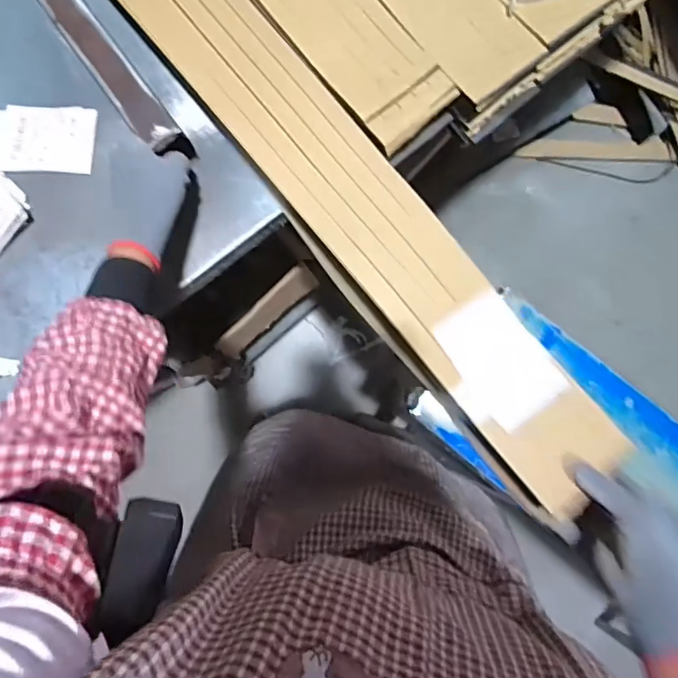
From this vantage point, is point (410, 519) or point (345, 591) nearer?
point (345, 591)

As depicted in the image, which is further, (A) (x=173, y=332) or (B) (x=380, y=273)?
(A) (x=173, y=332)

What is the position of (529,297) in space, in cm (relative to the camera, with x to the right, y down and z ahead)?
(53.1, -12.7, 145.1)

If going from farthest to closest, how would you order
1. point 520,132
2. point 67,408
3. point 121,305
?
point 520,132, point 121,305, point 67,408

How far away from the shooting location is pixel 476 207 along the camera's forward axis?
1399 mm

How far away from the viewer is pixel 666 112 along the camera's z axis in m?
1.283

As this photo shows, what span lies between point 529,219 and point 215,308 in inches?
34.62

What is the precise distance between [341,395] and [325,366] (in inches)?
3.33

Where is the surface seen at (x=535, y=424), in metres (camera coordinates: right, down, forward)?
(0.178, 0.073, 0.489)

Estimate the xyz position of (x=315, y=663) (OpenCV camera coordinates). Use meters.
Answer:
(-0.010, 0.129, 0.229)

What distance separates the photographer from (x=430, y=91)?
488 millimetres

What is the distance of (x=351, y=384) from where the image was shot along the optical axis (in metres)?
1.344

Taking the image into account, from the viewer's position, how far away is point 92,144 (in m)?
0.538

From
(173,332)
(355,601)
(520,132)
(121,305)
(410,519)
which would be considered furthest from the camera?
(520,132)

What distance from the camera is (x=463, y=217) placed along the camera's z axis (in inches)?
55.58

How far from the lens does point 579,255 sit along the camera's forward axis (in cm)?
136.3

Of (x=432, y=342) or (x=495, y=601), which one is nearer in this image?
(x=495, y=601)

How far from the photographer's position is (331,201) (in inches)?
19.40

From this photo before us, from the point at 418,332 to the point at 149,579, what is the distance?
298mm

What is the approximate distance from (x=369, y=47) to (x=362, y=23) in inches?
1.09

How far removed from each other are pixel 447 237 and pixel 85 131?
1.365ft

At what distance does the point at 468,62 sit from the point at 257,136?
228mm

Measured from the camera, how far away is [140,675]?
20.1cm
